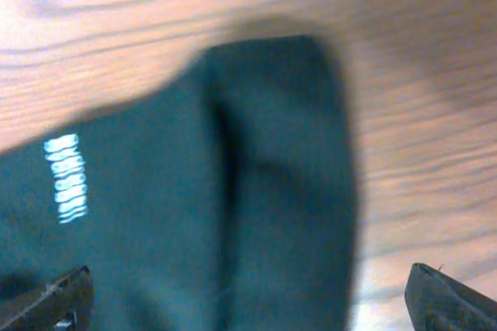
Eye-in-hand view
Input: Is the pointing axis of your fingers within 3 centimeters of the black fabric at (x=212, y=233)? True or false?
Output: false
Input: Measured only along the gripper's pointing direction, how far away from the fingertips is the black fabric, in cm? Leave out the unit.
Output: 11.4
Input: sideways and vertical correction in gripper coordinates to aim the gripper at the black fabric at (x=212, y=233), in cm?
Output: left 2.5, down 5.9
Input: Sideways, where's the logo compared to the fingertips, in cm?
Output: left 15.5
